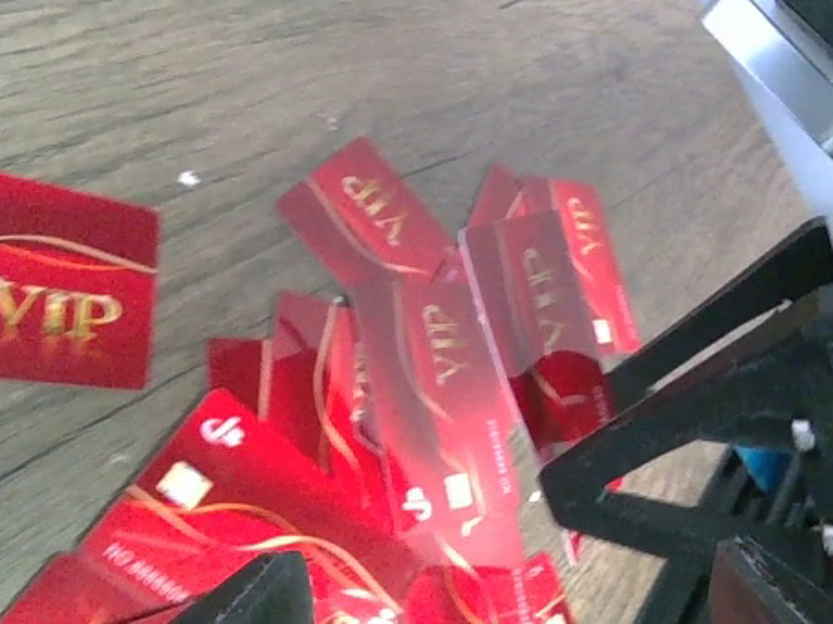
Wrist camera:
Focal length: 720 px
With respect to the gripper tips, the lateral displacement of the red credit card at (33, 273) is 12.0 cm left.
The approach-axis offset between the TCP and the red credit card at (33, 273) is 9.7 cm.
